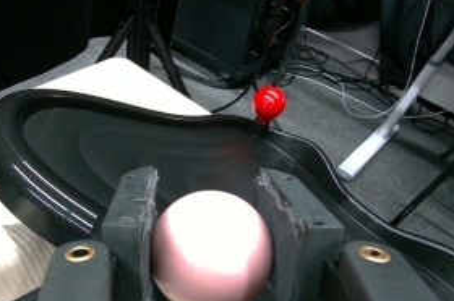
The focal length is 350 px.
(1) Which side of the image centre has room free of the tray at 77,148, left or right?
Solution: Right.
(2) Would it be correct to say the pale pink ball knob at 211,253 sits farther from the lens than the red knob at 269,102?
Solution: No.
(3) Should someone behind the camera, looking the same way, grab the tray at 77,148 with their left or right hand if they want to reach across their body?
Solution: Right.
